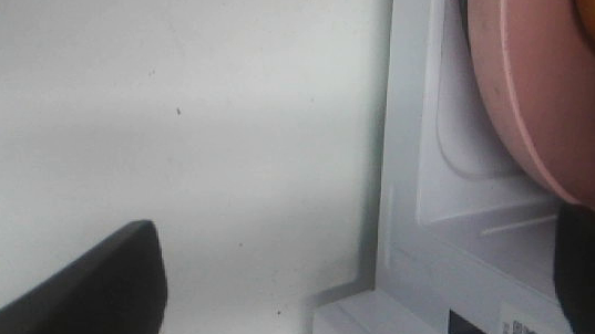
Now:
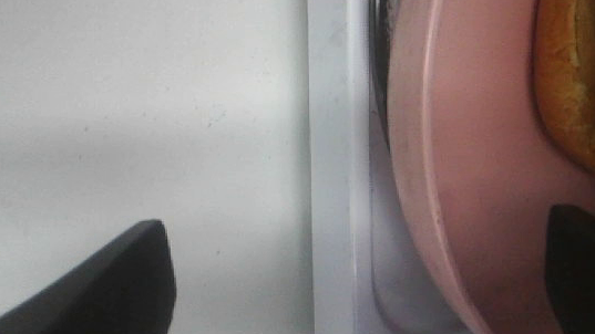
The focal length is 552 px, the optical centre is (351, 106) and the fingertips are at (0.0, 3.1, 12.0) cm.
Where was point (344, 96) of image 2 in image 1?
out of view
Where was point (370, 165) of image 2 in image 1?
[444, 30]
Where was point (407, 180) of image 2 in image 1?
[481, 22]
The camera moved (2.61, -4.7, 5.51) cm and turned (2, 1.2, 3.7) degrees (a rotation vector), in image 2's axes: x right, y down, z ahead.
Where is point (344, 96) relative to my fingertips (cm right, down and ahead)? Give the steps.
Same point in image 1: out of view, so can't triangulate
Estimated depth ≈ 17.8 cm
Right of the camera = (x − centre x) × depth / focal length = (344 − 351) × 17.8 / 552 = -0.2 cm
Down from the camera = (y − centre y) × depth / focal length = (96 − 106) × 17.8 / 552 = -0.3 cm
Offset = (right, down, depth) − fingertips = (-0.2, -0.3, 17.8) − (0.0, 3.1, 12.0) = (-0.2, -3.4, 5.8) cm
Between the fingers? no
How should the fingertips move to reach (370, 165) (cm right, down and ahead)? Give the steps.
Same point in image 1: (444, 30)
Lens distortion: small
Corrected for the turn = (444, 30) rotated by (-2, -1.2, -3.7) degrees = (427, 44)
Disparity in y = 44 − 165 = -121 px
Pixels from centre = 44 − 106 = -62 px
Depth = (focal length × move down − pixels from centre × move ahead) / disparity = (552 × (-4.7) − (-62) × 5.51) / (-121) = (-2594.4 − (-341.62)) / (-121) = -2252.78 / (-121) = 18.6 cm
Right of the camera = (x − centre x) × depth / focal length = (370 − 351) × 18.6 / 552 = 0.6 cm
Down from the camera = (y − centre y) × depth / focal length = (165 − 106) × 18.6 / 552 = 2.0 cm
Offset = (right, down, depth) − fingertips = (0.6, 2.0, 18.6) − (0.0, 3.1, 12.0) = (0.6, -1.1, 6.6) cm
Between the fingers? no
